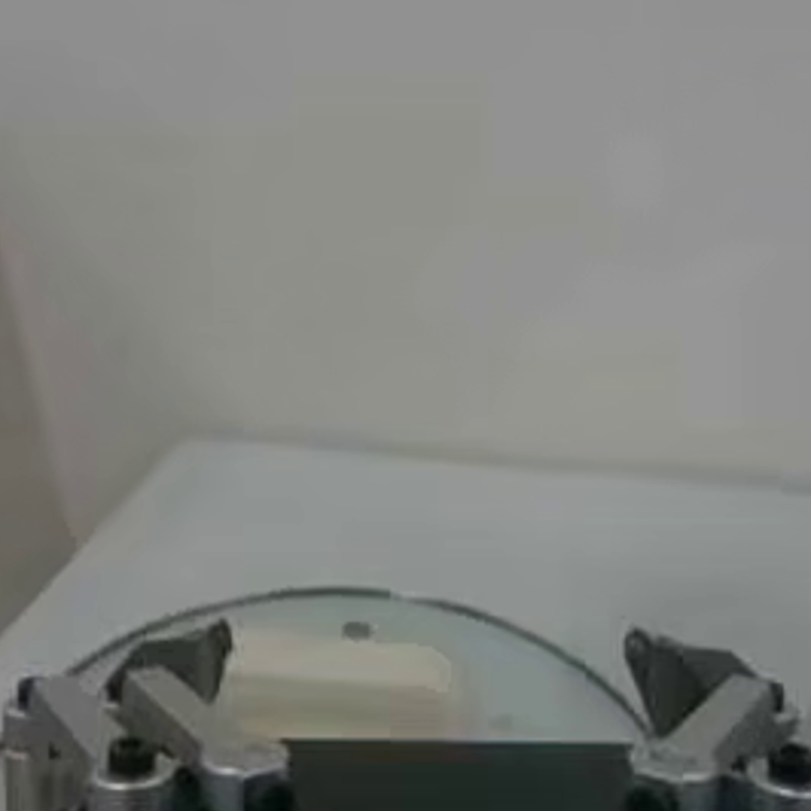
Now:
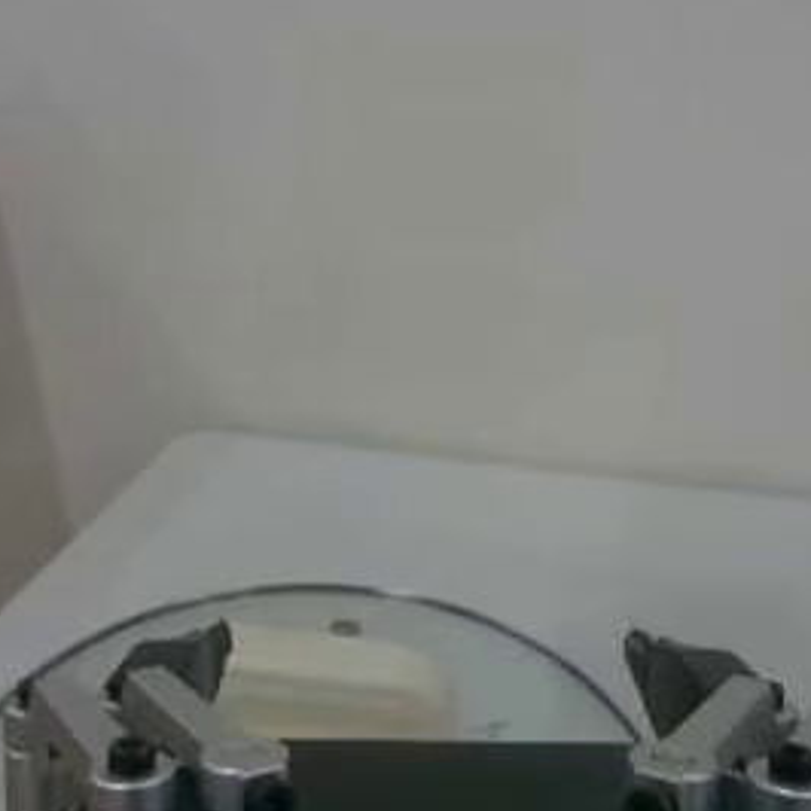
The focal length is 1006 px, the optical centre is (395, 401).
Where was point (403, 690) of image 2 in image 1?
[421, 692]
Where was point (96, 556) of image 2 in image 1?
[103, 567]
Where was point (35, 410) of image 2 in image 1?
[32, 422]
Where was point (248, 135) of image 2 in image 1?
[241, 146]
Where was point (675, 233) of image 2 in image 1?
[664, 234]
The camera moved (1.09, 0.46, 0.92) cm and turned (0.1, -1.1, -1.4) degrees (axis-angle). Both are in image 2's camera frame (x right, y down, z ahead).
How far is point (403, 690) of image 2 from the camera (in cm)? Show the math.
Match in image 1: (421, 692)
Lens distortion: small
With the camera's turn undone = (421, 692) rotated by (-0.1, 1.1, 1.4) degrees = (433, 695)
Disparity in x = 433 - 403 = 30 px
Pixels from centre = 433 - 395 = 38 px
Depth = (focal length * move right - pixels from centre * move ahead) / disparity = (1006 * 1.09 - 38 * 0.92) / 30 = (1096.54 - 34.96) / 30 = 1061.58 / 30 = 35.4 cm
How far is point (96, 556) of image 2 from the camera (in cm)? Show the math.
Match in image 1: (103, 567)
Lens distortion: small
With the camera's turn undone = (103, 567) rotated by (-0.1, 1.1, 1.4) degrees = (120, 561)
Disparity in x = 120 - 96 = 24 px
Pixels from centre = 120 - 395 = -275 px
Depth = (focal length * move right - pixels from centre * move ahead) / disparity = (1006 * 1.09 - (-275) * 0.92) / 24 = (1096.54 - (-253)) / 24 = 1349.54 / 24 = 56.2 cm
